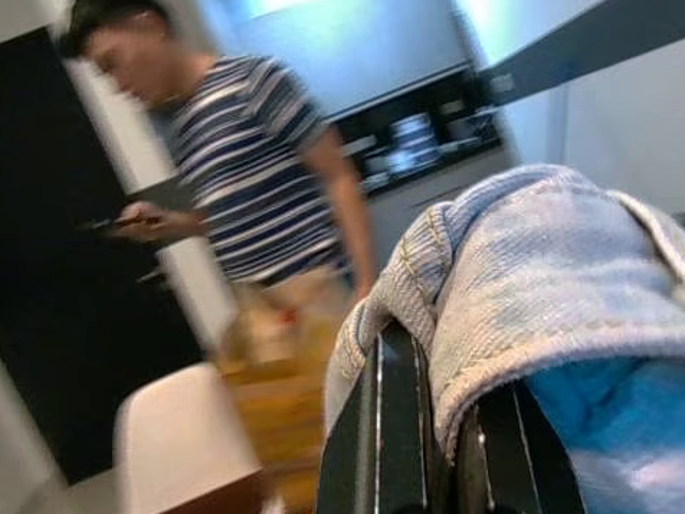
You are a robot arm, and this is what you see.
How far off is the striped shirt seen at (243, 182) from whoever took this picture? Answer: 134.0 centimetres
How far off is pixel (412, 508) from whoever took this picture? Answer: 6.9 centimetres
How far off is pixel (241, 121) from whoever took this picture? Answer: 132.2 centimetres
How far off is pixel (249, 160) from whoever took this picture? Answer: 133.6 centimetres
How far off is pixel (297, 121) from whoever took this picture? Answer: 131.9 centimetres
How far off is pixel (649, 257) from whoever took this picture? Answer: 10.0 centimetres
